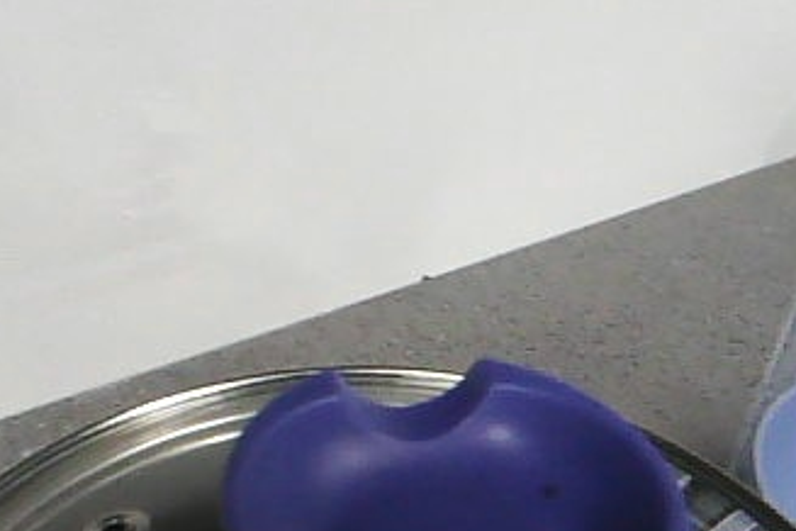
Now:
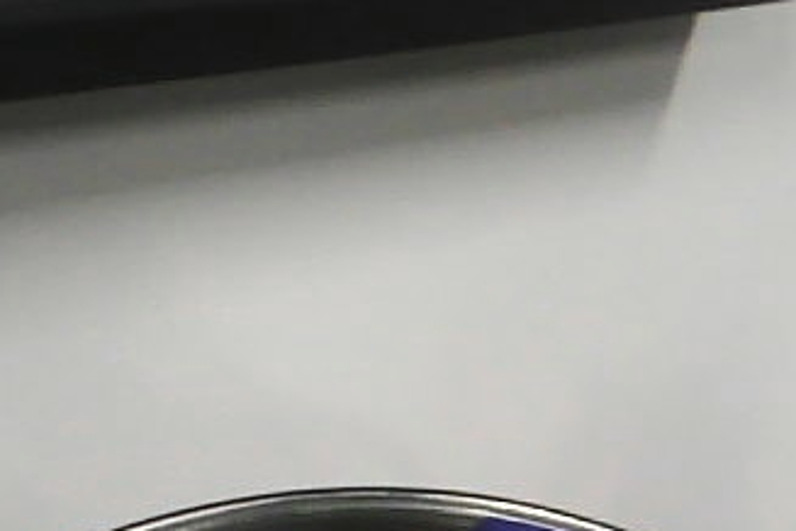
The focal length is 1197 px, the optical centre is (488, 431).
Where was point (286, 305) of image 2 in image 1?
out of view
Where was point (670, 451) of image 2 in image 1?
[398, 89]
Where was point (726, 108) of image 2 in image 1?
out of view
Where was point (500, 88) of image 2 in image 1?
out of view
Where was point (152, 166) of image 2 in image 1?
out of view
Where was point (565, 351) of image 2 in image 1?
out of view
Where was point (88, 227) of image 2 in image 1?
out of view
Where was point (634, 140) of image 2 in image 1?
out of view
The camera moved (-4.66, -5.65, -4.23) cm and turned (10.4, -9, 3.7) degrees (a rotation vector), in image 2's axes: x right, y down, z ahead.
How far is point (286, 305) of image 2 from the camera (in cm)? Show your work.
In image 1: out of view, so can't triangulate
Estimated depth ~ 38.5 cm
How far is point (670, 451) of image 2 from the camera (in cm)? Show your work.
In image 1: (398, 89)
Lens distortion: small
With the camera's turn undone = (398, 89) rotated by (-10.4, 9, -3.7) degrees = (572, 315)
Shift in y = 315 - 451 = -136 px
Pixels from centre = 315 - 431 = -116 px
Depth = (focal length * move down - pixels from centre * move ahead) / shift = (1197 * (-5.65) - (-116) * (-4.23)) / (-136) = (-6763.05 - 490.68) / (-136) = -7253.73 / (-136) = 53.3 cm
